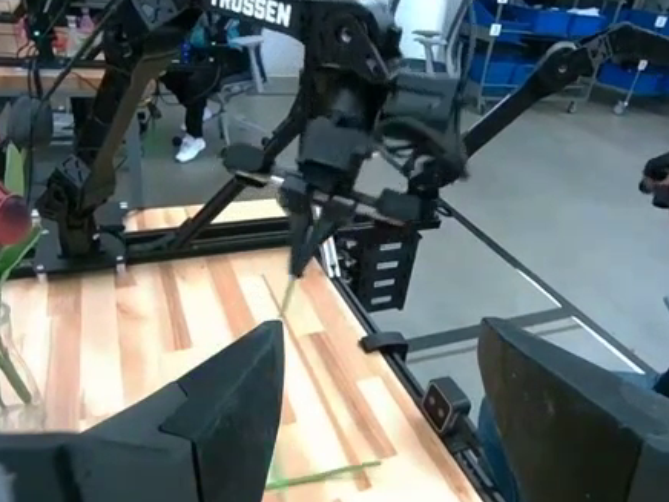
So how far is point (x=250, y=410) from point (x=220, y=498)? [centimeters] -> 1.5 centimetres
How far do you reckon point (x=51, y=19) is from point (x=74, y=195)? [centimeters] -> 148.4 centimetres
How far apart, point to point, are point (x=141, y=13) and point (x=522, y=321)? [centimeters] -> 209.1 centimetres
